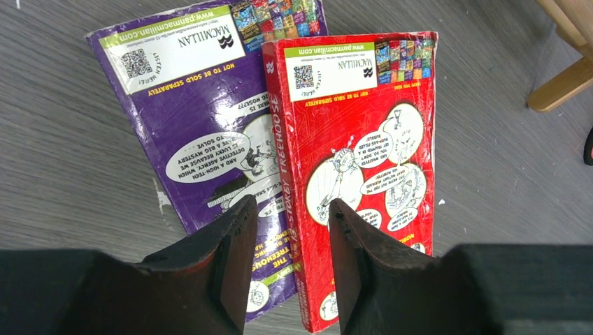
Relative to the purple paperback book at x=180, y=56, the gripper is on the right.
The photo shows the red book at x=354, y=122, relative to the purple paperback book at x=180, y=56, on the right.
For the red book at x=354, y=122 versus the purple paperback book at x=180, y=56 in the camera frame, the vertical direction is down.
